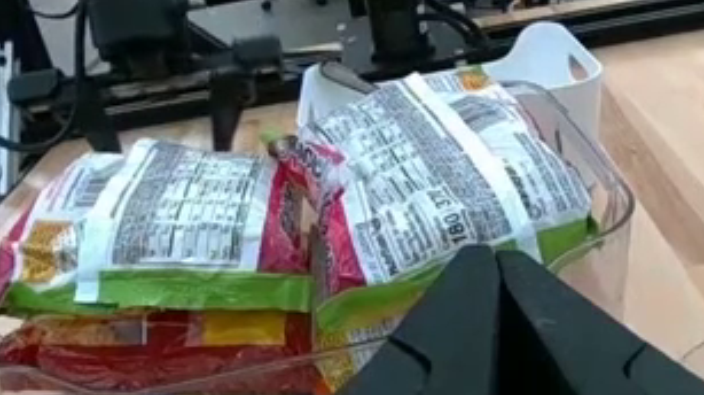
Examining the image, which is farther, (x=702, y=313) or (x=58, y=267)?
(x=702, y=313)

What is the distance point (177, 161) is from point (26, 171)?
1.523 ft

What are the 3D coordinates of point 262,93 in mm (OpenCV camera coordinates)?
(-87, -104, 748)

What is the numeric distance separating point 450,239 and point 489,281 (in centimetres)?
16.9

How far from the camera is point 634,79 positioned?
63.4 cm

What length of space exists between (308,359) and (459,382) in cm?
22.0

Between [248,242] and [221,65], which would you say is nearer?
[248,242]

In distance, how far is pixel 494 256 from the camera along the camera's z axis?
0.330 feet

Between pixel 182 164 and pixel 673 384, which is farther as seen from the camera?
pixel 182 164

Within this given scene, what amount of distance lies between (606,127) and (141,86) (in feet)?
1.13

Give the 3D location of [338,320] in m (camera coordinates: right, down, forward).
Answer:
(-0.004, 0.042, 0.262)

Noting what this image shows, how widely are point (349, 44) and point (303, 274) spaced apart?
0.54 meters

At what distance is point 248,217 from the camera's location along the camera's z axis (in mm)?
283

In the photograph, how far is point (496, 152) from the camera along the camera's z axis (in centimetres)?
27.8

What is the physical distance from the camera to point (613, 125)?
0.56 metres

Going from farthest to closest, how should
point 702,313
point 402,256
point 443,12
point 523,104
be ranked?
point 443,12, point 702,313, point 523,104, point 402,256

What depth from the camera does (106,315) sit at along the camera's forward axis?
0.28 meters

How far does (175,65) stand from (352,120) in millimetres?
247

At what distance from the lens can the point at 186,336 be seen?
0.29 metres

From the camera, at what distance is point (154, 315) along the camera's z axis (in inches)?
11.20

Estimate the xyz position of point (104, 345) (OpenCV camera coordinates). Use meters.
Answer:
(-0.089, 0.053, 0.285)

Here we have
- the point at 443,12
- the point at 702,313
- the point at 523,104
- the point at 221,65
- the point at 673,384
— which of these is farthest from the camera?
the point at 443,12

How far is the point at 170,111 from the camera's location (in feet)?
2.53
